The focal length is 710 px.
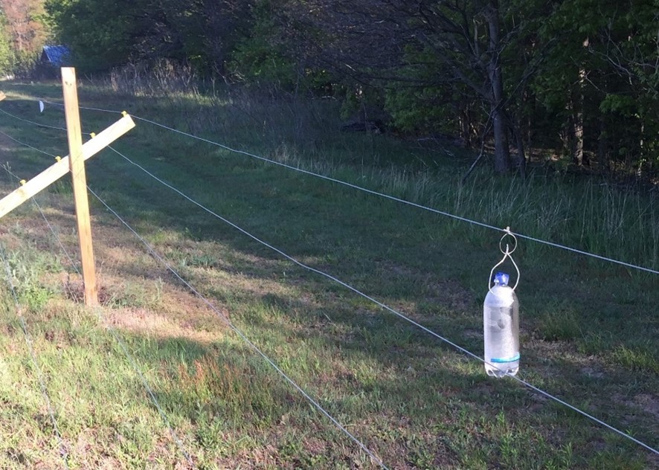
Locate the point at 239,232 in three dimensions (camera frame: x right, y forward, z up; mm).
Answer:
(-1152, 9094, 33)

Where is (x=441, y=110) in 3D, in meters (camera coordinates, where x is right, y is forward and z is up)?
(2.57, 16.27, 2.86)

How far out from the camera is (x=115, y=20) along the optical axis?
118 ft

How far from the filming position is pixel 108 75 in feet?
119

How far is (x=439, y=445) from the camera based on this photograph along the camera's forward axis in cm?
385

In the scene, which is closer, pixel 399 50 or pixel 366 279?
pixel 366 279

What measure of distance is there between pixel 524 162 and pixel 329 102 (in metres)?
9.58

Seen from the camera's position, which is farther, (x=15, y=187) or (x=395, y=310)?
(x=15, y=187)

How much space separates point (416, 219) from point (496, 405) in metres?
5.42

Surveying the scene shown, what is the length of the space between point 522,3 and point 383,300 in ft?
26.2

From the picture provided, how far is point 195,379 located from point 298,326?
1.39 meters

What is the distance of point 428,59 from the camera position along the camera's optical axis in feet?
47.7

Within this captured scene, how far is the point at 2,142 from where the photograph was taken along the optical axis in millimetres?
16781

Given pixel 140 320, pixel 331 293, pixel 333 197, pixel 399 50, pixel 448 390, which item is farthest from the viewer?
pixel 399 50

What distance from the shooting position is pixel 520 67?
47.0 ft

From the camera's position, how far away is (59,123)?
21.3 meters

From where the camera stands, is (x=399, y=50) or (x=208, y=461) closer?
(x=208, y=461)

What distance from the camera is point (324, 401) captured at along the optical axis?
434 centimetres

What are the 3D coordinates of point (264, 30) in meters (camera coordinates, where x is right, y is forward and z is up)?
(-2.29, 24.88, 7.18)

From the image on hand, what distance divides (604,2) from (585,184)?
10.0 ft

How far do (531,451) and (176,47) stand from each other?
3477cm

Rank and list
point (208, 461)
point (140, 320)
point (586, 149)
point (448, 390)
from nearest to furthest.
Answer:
1. point (208, 461)
2. point (448, 390)
3. point (140, 320)
4. point (586, 149)

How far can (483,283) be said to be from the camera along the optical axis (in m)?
6.88
